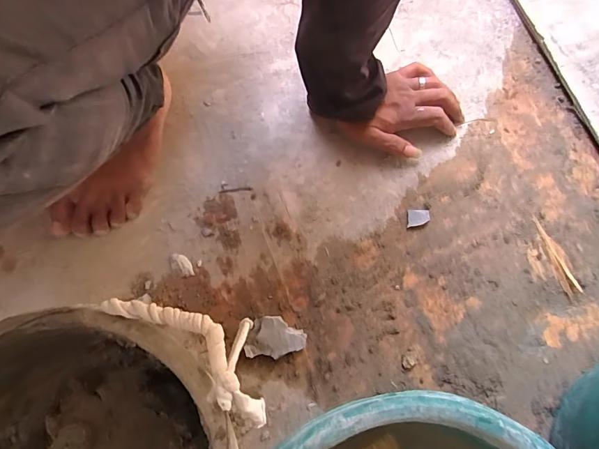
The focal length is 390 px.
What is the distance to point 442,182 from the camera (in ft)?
1.518

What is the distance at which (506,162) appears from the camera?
1.503ft

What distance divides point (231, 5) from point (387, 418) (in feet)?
1.779

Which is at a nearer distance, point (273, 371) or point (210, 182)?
point (273, 371)

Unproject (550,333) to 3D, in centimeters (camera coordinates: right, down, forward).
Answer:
(27.9, 12.1, 41.2)

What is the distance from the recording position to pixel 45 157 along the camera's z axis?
202 mm

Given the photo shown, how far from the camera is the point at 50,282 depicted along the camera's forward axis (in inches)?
18.44

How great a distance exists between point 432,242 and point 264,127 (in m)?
0.249

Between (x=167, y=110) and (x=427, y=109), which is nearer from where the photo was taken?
(x=427, y=109)

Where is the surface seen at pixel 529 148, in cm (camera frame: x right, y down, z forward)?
(28.7, -9.4, 46.4)

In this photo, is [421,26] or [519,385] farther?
[421,26]

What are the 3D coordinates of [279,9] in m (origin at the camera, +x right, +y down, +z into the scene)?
(-0.026, -0.293, 0.535)

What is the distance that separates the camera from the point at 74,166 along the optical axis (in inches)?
8.86

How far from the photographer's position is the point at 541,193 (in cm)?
44.8

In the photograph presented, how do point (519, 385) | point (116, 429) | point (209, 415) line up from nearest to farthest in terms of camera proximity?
point (209, 415) → point (116, 429) → point (519, 385)

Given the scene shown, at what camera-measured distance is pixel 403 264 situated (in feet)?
1.448

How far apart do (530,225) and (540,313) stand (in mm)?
101

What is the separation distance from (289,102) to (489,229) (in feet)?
0.962

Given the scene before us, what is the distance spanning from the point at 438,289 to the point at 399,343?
7.5cm

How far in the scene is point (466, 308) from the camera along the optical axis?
42.5cm

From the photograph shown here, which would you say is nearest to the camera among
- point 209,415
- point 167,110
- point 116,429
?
point 209,415

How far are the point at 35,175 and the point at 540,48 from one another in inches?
22.43

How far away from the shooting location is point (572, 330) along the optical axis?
1.349 feet
